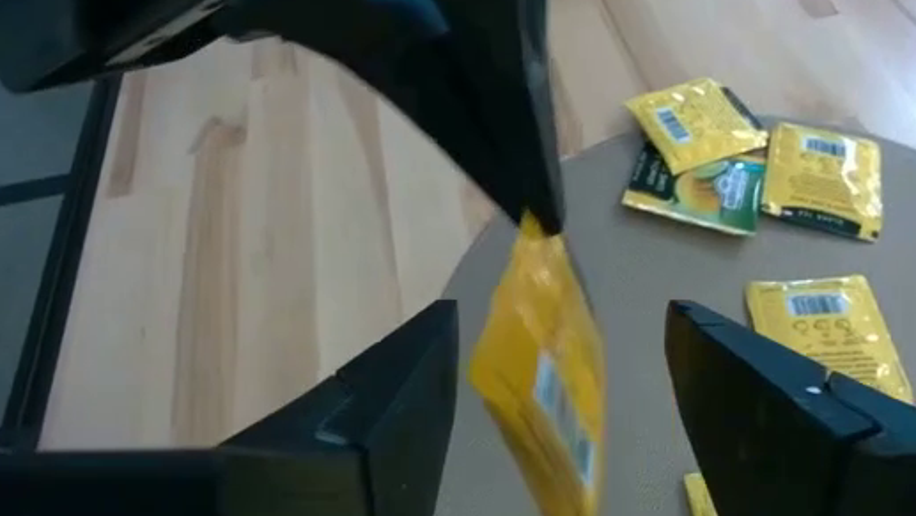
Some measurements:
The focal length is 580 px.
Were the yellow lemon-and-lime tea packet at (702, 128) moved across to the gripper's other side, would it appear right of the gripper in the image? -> No.
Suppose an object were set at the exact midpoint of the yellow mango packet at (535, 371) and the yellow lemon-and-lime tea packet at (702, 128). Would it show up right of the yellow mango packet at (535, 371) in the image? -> Yes.
